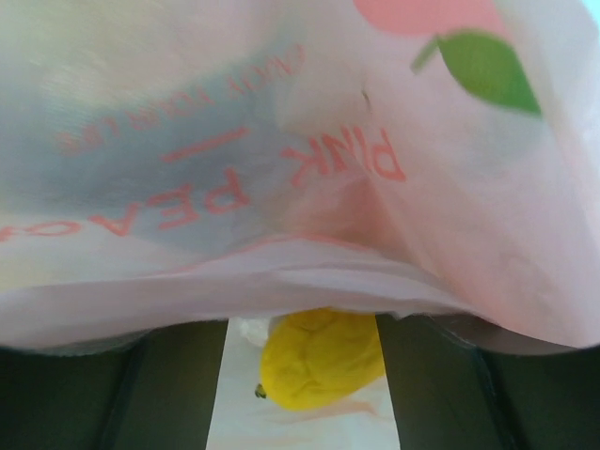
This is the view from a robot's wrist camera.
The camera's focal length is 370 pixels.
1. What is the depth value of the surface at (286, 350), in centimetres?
I'd say 15.9 cm.
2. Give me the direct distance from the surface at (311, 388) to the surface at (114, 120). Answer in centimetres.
Best guess: 13.4 cm.
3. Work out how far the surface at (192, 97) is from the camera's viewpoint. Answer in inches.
Maybe 5.5 in.
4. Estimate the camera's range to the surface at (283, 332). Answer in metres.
That's 0.160 m.
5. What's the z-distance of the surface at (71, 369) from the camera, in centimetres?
Maybe 4.9 cm.
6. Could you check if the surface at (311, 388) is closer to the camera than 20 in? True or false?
True
